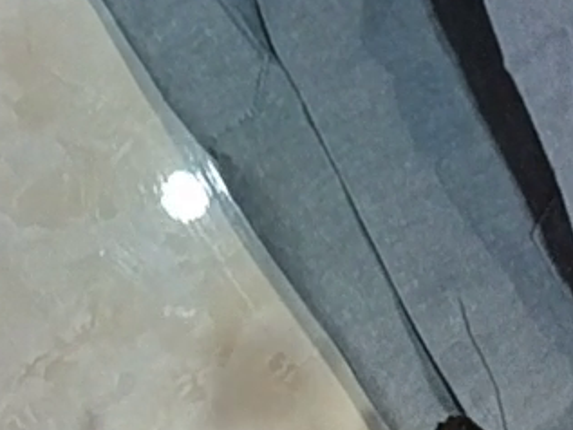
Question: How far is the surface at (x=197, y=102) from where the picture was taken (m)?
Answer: 0.189 meters

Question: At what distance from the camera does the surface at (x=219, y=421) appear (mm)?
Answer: 183 millimeters

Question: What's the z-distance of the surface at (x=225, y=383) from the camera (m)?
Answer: 0.185 meters

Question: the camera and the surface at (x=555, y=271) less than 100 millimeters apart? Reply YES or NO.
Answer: NO

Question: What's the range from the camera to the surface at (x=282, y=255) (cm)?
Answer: 18.8 centimeters

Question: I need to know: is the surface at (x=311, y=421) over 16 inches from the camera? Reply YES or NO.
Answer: NO

